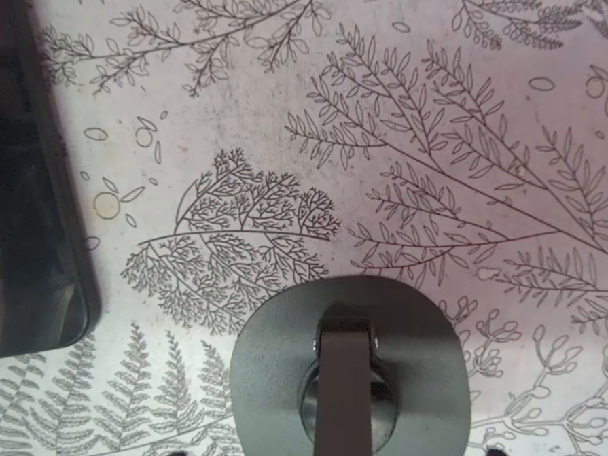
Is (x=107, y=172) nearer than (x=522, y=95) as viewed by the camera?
No

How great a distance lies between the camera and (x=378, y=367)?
15.4 centimetres

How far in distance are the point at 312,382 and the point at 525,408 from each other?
0.242ft

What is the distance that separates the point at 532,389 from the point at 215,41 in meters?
0.152

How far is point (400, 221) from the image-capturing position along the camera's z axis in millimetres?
150

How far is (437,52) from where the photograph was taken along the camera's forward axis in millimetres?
141

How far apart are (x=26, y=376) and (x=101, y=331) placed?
0.111ft

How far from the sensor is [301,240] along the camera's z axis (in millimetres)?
155

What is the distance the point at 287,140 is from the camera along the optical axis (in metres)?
0.151

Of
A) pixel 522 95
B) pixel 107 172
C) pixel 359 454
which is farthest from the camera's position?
pixel 107 172

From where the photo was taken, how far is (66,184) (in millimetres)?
160

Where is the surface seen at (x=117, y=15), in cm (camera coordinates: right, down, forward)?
(-6.0, -6.5, 15.3)

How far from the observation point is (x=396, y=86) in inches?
5.69

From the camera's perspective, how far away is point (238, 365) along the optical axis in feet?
0.537

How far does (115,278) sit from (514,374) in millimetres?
142

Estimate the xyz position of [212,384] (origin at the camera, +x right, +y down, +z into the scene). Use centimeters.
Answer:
(-3.2, 5.2, 16.7)

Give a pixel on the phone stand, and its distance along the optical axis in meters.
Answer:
(349, 387), 0.128 meters

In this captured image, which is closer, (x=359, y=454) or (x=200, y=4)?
(x=359, y=454)
